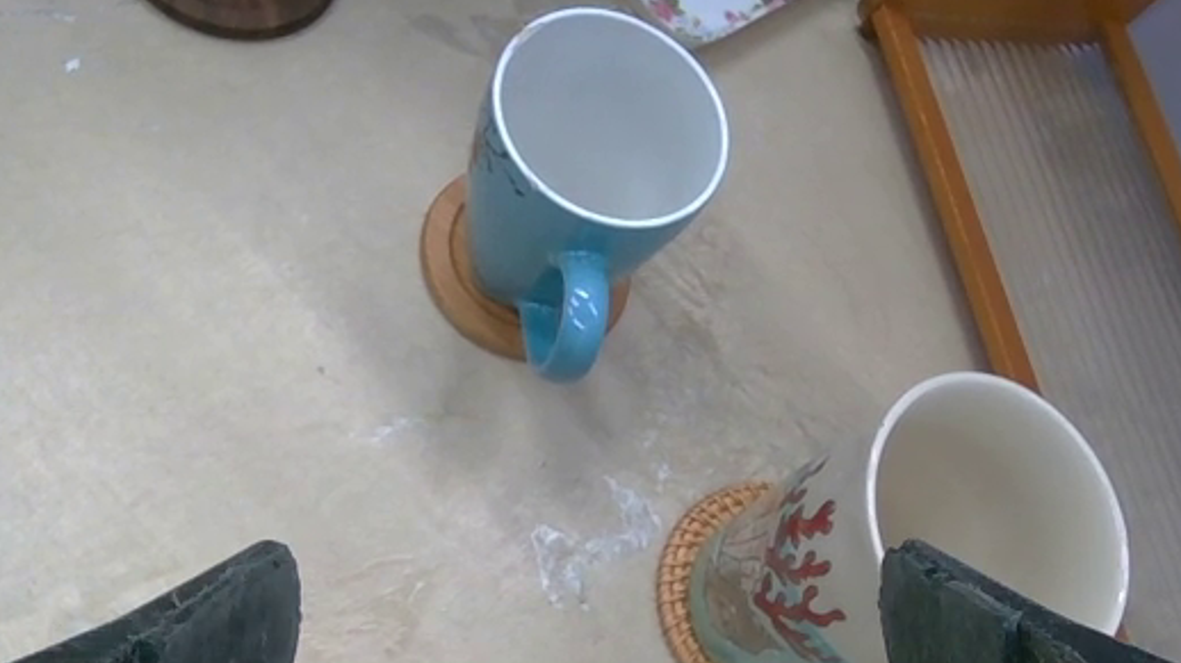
Determine the physical width of the light blue cup. No need to be exact.
7 centimeters
Give me the depth of the light blue cup. No need to be exact.
Estimated at 37 centimeters.
What is the longest dimension of the light blue cup? No need to be exact.
Best guess, 11 centimeters.
What distance separates the orange coaster seen at x=477, y=315 from the camera? No need to be exact.
It's roughly 40 centimeters from the lens.
